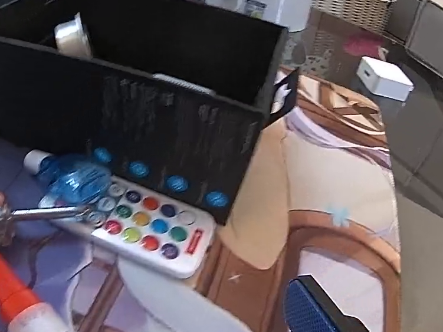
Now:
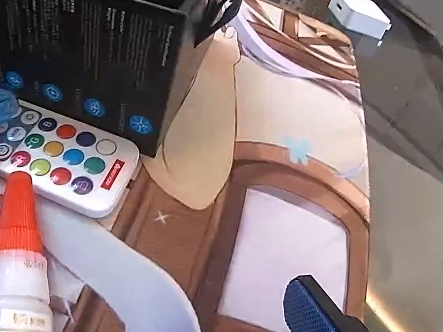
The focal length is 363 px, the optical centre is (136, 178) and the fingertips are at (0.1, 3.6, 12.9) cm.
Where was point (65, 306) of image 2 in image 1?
out of view
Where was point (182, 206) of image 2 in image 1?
[250, 267]
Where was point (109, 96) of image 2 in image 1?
[191, 174]
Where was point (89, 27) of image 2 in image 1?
[183, 118]
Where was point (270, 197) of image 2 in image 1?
[319, 256]
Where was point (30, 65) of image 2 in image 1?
[118, 143]
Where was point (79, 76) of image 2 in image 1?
[165, 156]
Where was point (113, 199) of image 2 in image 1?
[196, 263]
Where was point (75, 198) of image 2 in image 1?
[163, 262]
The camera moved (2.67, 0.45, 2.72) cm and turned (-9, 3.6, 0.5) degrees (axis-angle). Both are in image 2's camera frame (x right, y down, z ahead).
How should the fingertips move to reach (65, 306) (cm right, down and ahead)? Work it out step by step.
Match in image 1: out of view, so can't triangulate
Depth by eye ≈ 12.2 cm
Right of the camera ≈ -2.5 cm
Down from the camera ≈ 4.6 cm
Offset = (right, down, depth) - fingertips = (-2.5, 4.6, 12.2) - (0.1, 3.6, 12.9) = (-2.6, 1.0, -0.7) cm
Between the fingers? maybe
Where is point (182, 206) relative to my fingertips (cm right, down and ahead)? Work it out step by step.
Match in image 1: (250, 267)
Lens distortion: too large to triangulate
Depth by eye ≈ 15.1 cm
Right of the camera = (x - centre x) × depth / focal length = (182 - 136) × 15.1 / 363 = 1.9 cm
Down from the camera = (y - centre y) × depth / focal length = (206 - 178) × 15.1 / 363 = 1.2 cm
Offset = (right, down, depth) - fingertips = (1.9, 1.2, 15.1) - (0.1, 3.6, 12.9) = (1.8, -2.4, 2.2) cm
Between the fingers? no
